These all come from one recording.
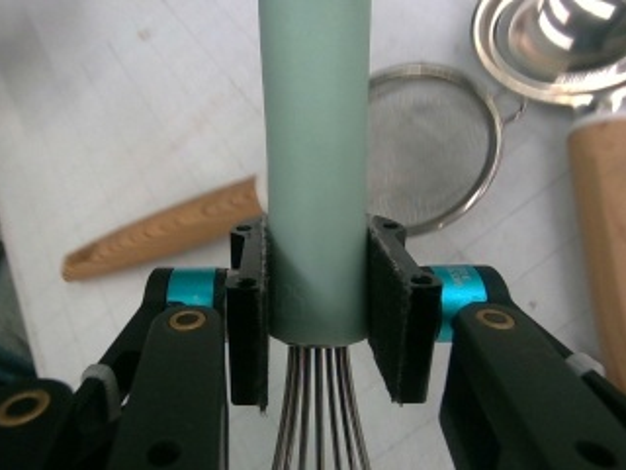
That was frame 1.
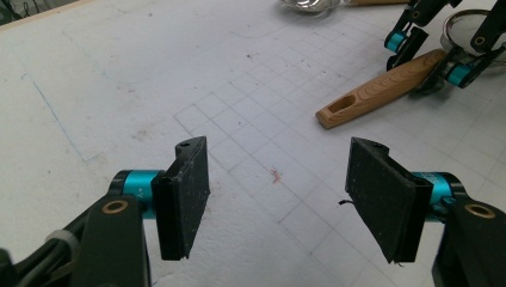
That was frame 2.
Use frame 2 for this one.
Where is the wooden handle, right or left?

right

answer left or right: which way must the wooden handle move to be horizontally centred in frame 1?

right

